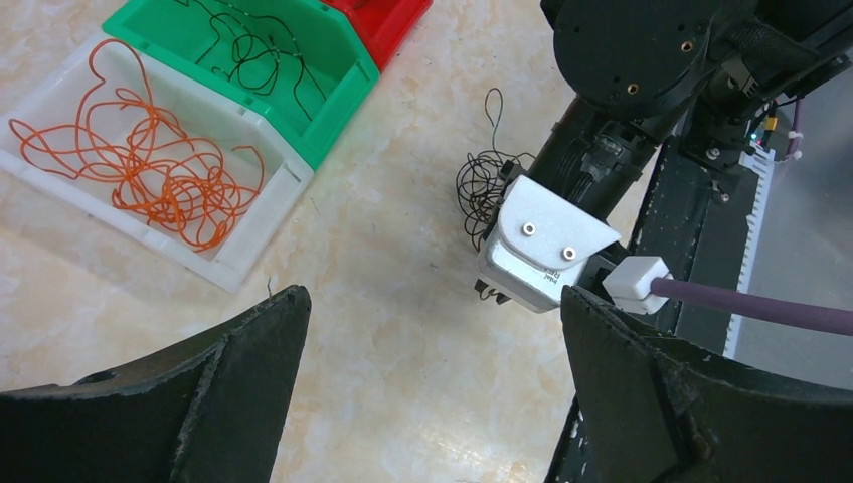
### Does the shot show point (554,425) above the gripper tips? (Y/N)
N.

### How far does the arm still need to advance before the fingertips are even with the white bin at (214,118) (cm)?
The white bin at (214,118) is 21.1cm ahead.

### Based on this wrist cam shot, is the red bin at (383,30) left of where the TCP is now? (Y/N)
Y

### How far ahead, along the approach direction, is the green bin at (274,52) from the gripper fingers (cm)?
Around 33.6cm to go.

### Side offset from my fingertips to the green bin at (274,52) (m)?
Close to 0.158m left.

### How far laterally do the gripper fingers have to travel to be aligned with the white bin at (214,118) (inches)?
6.8in left.

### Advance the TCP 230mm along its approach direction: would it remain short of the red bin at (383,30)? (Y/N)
Y

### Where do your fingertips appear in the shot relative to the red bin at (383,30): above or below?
The fingertips appear below the red bin at (383,30) in the shot.

